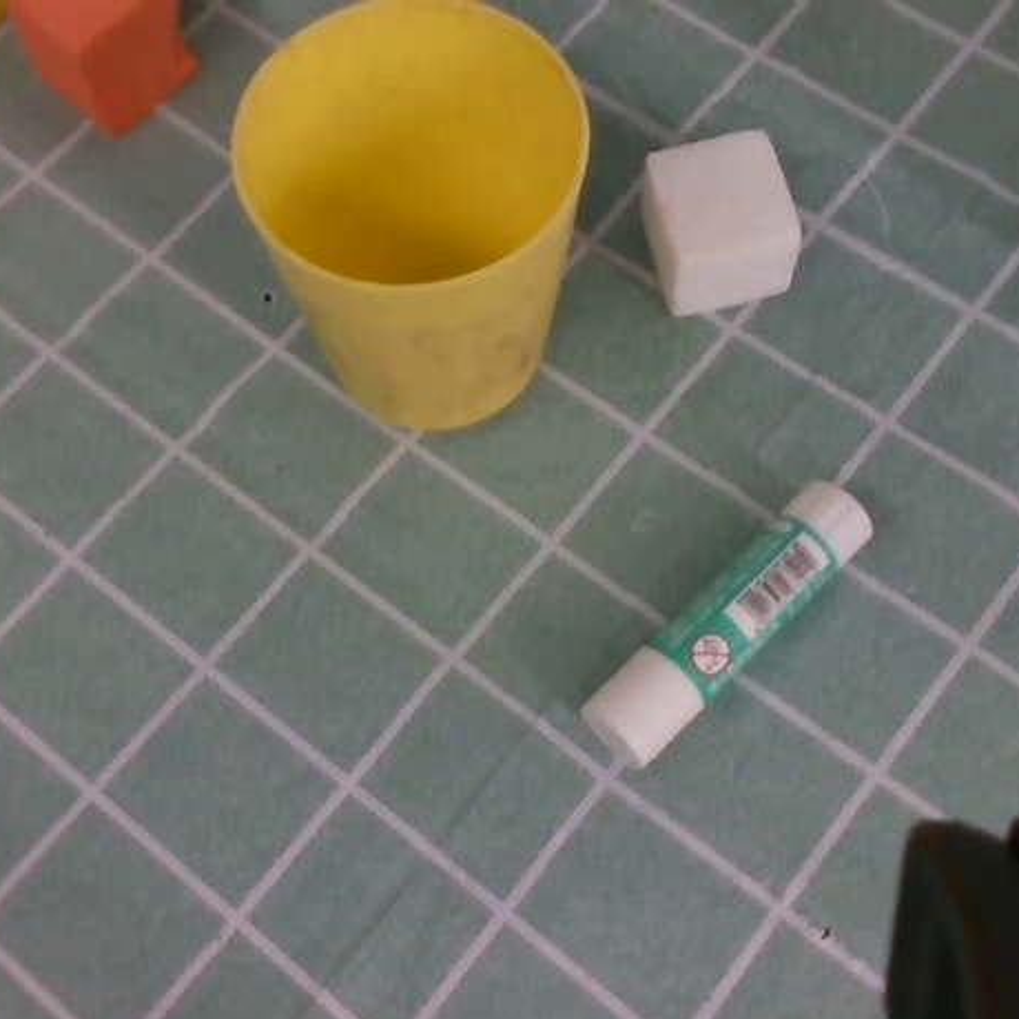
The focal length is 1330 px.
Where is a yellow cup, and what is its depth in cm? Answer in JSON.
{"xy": [413, 200], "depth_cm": 39.2}
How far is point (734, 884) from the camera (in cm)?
35.0
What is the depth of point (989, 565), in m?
0.38
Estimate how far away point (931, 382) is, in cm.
40.1
